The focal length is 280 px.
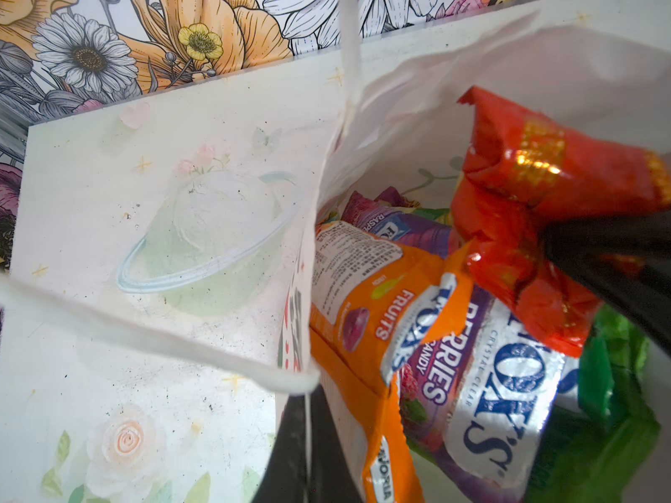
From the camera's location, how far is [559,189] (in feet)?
0.34

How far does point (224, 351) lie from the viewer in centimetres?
33.2

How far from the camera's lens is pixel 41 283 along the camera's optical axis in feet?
1.17

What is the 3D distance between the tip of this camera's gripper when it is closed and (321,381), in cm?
4.2

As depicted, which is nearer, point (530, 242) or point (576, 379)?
point (530, 242)

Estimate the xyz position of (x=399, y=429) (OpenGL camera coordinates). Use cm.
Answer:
(2.4, -6.5, -11.5)

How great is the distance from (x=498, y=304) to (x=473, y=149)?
6.4 centimetres

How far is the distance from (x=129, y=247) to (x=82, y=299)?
87 millimetres

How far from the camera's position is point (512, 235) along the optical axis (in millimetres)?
115

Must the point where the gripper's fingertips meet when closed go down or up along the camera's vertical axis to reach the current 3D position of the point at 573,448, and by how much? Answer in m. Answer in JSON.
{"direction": "down", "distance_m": 0.040}

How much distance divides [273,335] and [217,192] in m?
0.20

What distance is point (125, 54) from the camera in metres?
0.40

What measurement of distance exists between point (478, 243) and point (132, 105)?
0.55m

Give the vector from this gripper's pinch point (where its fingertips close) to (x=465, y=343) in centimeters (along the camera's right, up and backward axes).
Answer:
(6.8, 0.9, -4.2)

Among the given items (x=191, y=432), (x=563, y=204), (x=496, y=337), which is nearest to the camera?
(x=563, y=204)

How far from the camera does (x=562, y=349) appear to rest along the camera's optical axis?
4.74 inches

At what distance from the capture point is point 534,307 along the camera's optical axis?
11.8 centimetres

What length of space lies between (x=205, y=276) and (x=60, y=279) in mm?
211

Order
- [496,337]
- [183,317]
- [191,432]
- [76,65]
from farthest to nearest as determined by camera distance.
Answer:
1. [76,65]
2. [183,317]
3. [191,432]
4. [496,337]

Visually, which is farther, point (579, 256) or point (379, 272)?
point (379, 272)

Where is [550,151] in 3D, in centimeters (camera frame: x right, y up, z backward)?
(7.1, 3.2, -10.1)

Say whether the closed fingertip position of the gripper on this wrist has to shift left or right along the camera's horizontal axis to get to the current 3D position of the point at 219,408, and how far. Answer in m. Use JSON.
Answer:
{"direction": "left", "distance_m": 0.125}

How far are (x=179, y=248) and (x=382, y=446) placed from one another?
1.170ft

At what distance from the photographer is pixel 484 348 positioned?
0.14 meters

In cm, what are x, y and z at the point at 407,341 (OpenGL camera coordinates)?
(2.7, -3.2, -11.3)

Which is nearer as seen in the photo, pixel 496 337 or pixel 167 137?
pixel 496 337

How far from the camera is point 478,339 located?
136 millimetres
